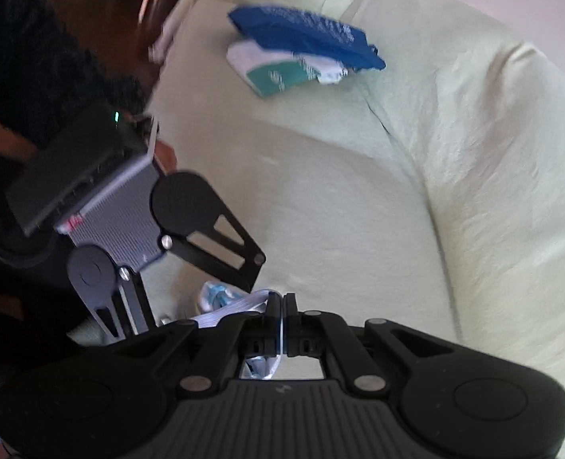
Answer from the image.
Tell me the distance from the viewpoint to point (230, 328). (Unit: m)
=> 0.085 m
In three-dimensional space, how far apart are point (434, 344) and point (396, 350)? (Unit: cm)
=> 1.6 cm
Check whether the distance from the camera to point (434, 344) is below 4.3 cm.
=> No
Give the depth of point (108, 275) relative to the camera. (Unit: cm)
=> 13.7 cm
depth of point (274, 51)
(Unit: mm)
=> 428 mm
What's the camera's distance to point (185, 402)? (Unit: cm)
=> 4.5 cm
